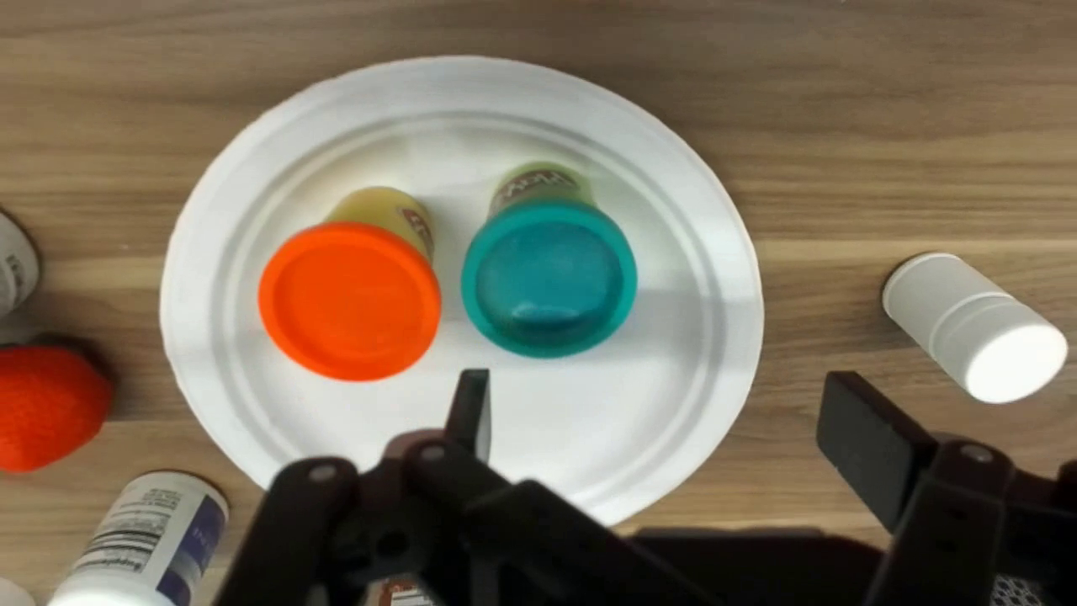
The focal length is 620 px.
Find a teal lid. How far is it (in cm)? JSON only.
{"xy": [548, 280], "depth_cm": 17.9}
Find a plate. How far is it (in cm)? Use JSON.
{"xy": [615, 415], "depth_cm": 27.5}
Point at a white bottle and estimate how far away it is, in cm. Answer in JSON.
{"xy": [140, 566], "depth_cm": 23.9}
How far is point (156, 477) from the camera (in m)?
0.272
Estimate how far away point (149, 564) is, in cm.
24.2
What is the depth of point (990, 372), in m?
0.203
